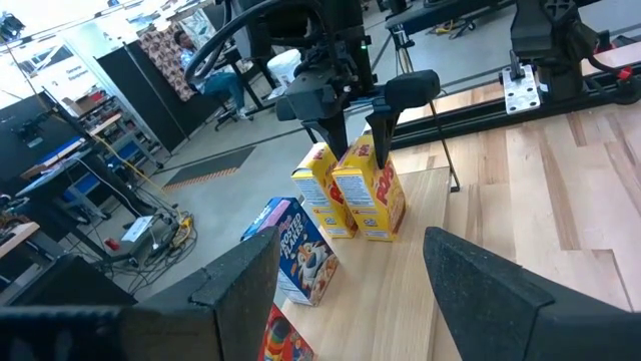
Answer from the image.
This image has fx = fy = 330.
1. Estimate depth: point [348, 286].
40 centimeters
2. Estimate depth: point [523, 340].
6 centimeters
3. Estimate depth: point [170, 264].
253 centimeters
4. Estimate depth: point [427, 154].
61 centimeters
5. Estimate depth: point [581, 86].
51 centimeters
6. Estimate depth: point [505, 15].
354 centimeters
